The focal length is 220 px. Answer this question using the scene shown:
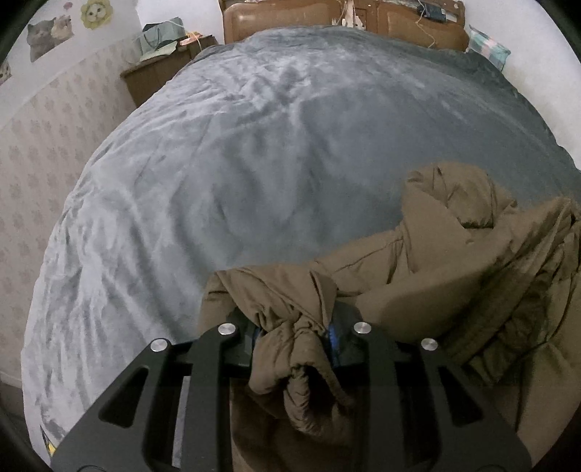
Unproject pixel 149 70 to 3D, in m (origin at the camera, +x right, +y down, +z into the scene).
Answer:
(-0.872, -1.031, 0.898)

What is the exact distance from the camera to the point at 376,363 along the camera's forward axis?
2.60 inches

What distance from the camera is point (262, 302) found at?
0.102 m

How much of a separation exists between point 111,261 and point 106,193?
0.128 m

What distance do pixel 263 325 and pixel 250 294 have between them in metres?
0.018

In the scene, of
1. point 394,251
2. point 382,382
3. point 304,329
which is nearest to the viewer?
point 382,382

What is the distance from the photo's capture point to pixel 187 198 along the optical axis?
0.225 metres

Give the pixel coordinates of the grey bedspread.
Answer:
(224, 152)

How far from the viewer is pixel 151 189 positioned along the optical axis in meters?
0.233

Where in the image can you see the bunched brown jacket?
(454,254)

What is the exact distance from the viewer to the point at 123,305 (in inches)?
5.90

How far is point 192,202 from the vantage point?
22.2 cm

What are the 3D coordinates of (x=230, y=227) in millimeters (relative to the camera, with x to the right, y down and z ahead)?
(-57, -8, 210)

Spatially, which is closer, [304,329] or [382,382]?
[382,382]

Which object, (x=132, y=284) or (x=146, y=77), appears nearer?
(x=132, y=284)

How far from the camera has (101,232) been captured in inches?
7.58

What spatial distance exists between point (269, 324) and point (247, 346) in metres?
0.015

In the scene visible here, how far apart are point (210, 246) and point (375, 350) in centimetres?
16.6

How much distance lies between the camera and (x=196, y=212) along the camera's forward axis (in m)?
0.215
